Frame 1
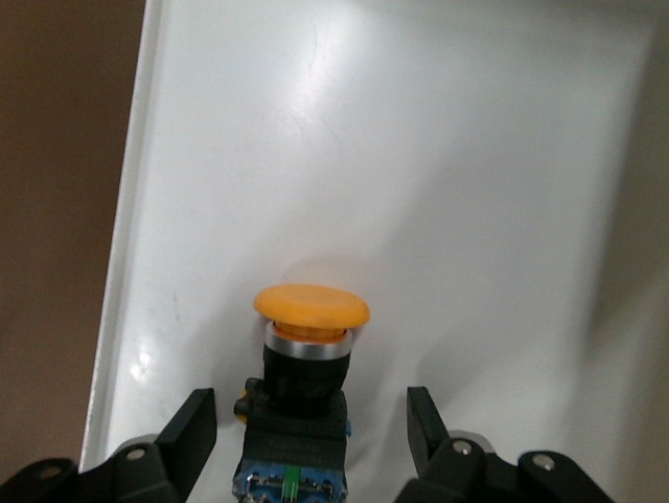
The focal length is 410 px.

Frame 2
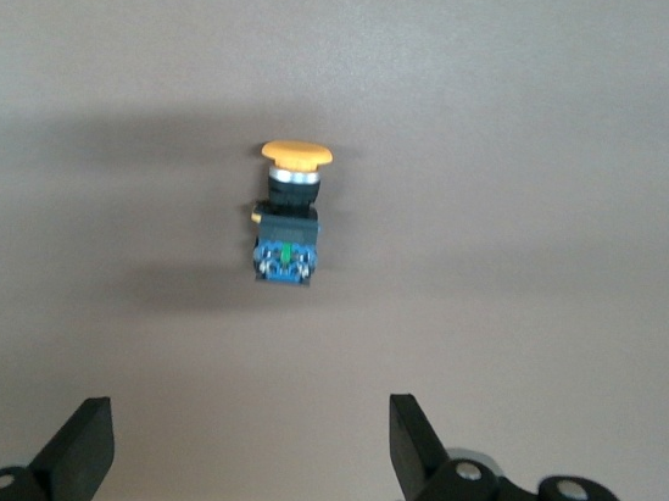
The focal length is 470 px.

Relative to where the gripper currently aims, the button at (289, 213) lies 0.016 meters to the right and 0.058 meters up.
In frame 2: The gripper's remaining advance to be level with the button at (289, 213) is 0.110 meters.
